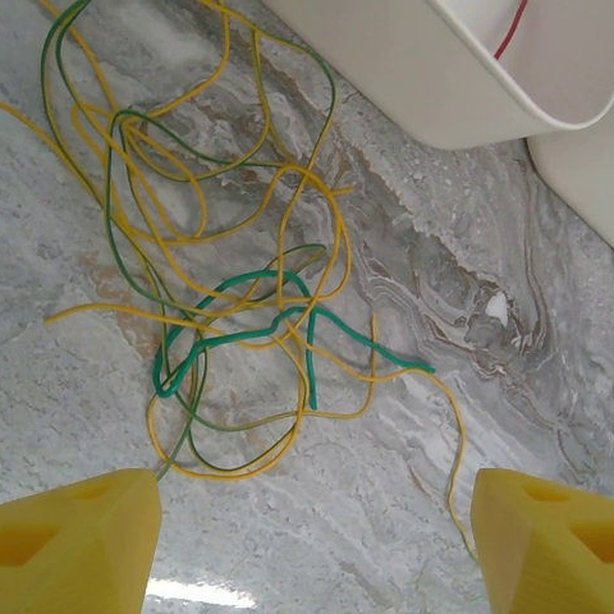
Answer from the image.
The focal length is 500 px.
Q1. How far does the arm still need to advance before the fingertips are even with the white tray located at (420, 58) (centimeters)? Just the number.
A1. 14.4

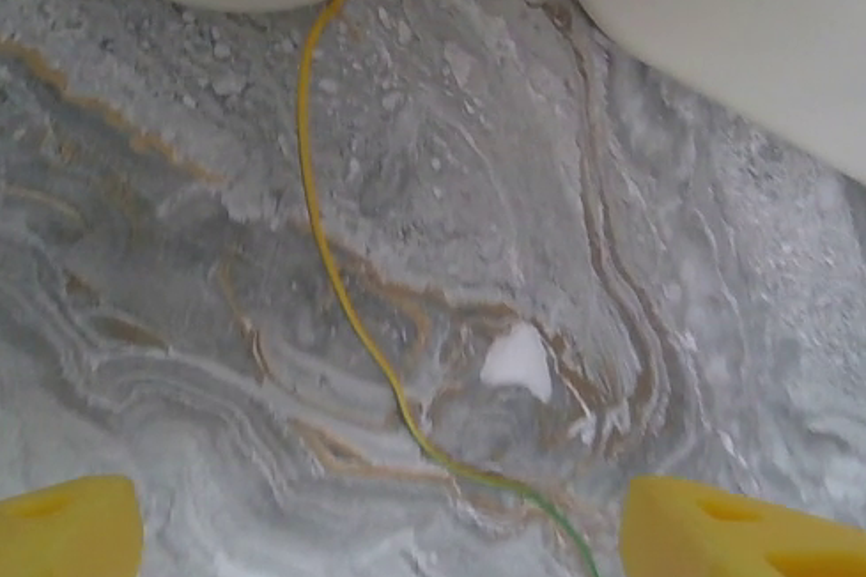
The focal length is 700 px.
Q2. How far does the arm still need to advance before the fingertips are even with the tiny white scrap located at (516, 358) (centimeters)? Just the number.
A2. 7.8

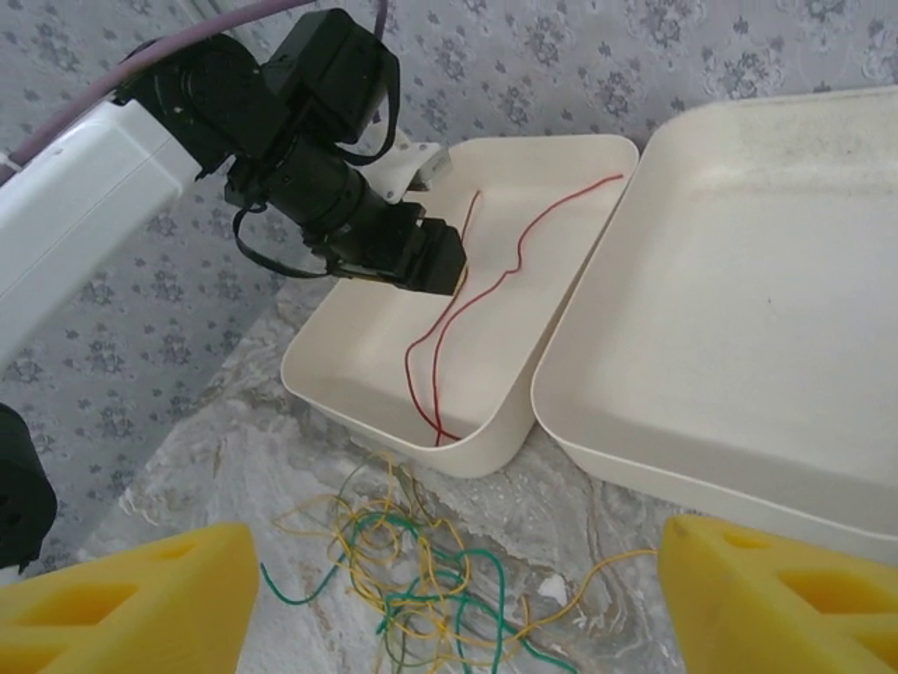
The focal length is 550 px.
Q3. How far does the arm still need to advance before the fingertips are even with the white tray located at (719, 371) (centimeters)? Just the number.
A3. 29.9

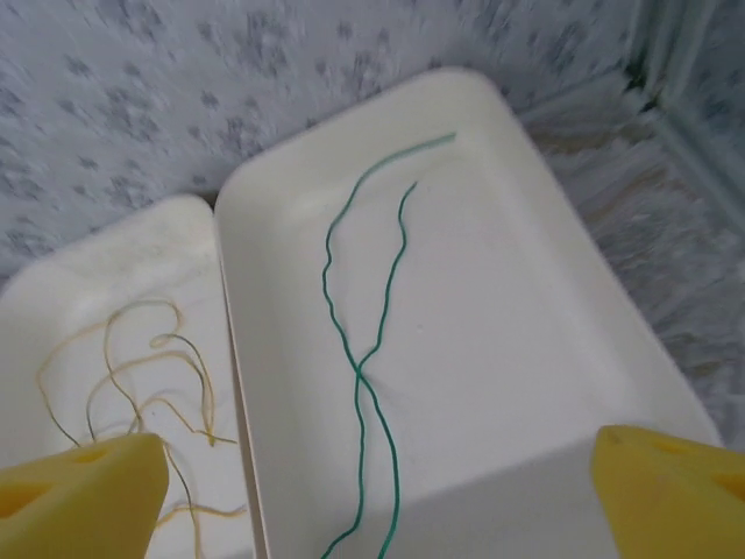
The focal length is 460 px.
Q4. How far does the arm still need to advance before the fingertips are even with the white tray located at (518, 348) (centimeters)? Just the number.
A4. 21.7

